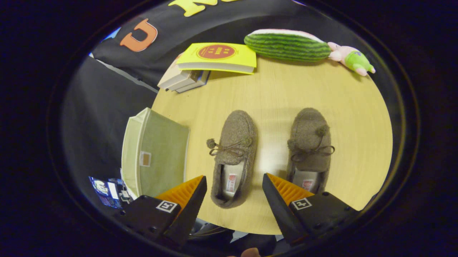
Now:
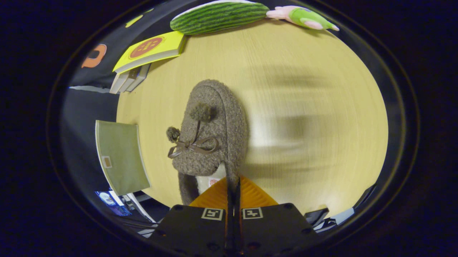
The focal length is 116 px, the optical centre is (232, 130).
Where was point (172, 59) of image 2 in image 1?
[242, 75]
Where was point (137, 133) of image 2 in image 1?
[188, 137]
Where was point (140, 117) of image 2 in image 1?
[195, 122]
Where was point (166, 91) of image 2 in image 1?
[242, 105]
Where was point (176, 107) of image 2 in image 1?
[258, 123]
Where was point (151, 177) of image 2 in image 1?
hidden
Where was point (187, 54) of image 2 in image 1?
[261, 76]
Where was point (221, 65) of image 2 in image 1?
[299, 97]
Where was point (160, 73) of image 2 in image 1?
[228, 85]
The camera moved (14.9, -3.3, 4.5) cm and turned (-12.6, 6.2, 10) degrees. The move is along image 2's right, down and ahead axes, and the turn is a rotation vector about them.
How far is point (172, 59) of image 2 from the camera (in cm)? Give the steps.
In image 1: (242, 75)
Lens distortion: too large to triangulate
Estimated depth ≈ 26.9 cm
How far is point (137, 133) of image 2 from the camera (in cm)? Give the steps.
In image 1: (188, 137)
Lens distortion: too large to triangulate
Estimated depth ≈ 30.9 cm
